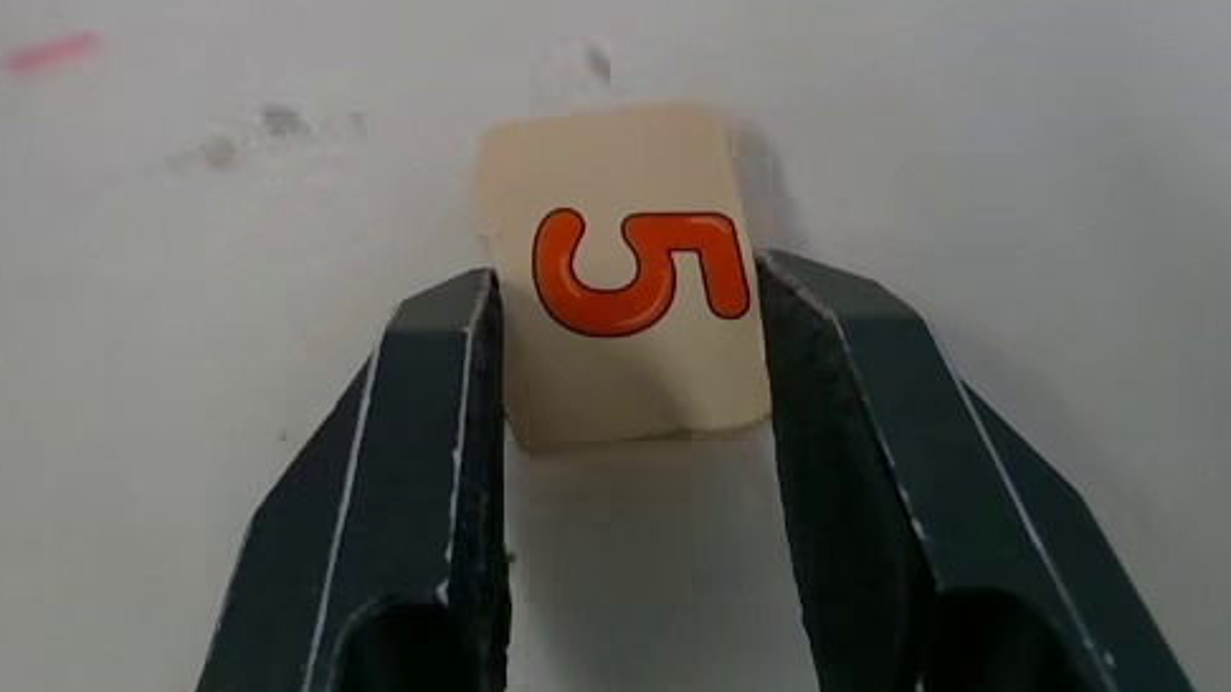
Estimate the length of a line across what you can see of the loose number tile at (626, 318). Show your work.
Actual size ≈ 3.5 cm
Endpoints: (597, 111), (644, 437)
Apparent size = √((644 − 597)² + (437 − 111)²) = 329 px
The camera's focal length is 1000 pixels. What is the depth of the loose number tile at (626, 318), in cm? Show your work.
Depth = focal length × actual size / apparent size = 1000 × 3.5 / 329 = 10.6 cm
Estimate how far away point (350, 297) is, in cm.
11.2
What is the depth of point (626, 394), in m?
0.098
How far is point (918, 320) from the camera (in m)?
0.080
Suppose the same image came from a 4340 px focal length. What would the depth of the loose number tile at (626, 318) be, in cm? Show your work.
Depth = focal length × actual size / apparent size = 4340 × 3.5 / 329 = 46.2 cm
